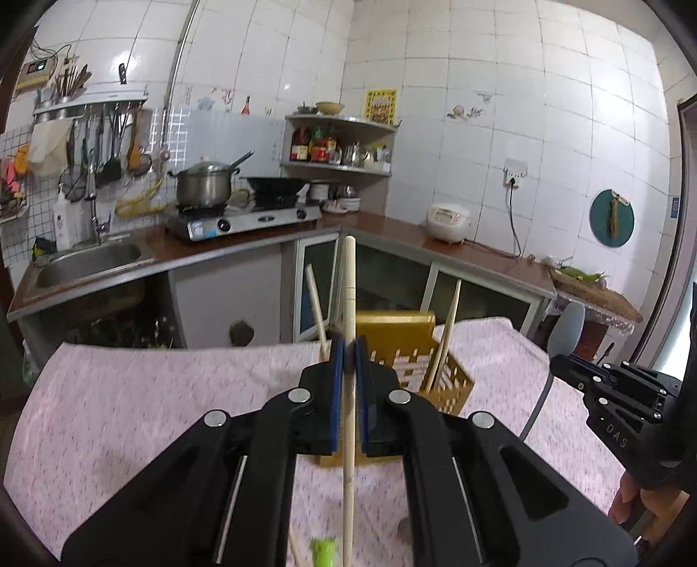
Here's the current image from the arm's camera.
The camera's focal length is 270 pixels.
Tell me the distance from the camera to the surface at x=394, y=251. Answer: 128.4 centimetres from the camera.
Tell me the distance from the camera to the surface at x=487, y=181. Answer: 142.0 centimetres from the camera.
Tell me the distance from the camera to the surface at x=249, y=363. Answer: 39.4 centimetres from the camera.
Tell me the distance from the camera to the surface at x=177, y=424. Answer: 25.4 centimetres from the camera.
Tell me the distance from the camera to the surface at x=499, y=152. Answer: 131.8 centimetres from the camera.
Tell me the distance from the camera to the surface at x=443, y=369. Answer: 29.7 centimetres from the camera.
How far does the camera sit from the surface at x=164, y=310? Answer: 81.9 centimetres.
